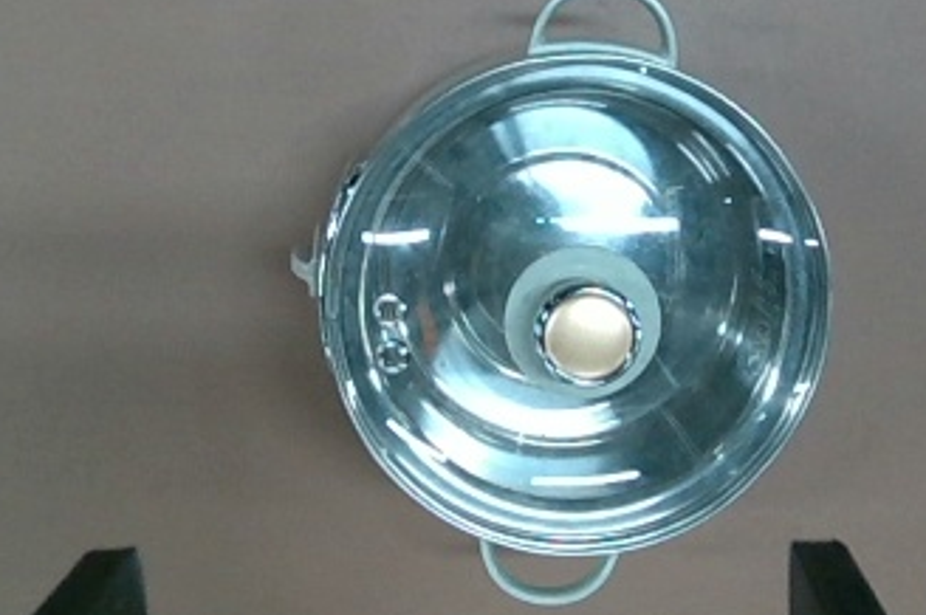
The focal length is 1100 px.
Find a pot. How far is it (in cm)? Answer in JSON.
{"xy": [568, 272], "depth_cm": 48.5}
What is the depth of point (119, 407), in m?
0.645
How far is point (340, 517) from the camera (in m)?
0.658
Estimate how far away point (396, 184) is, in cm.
54.1
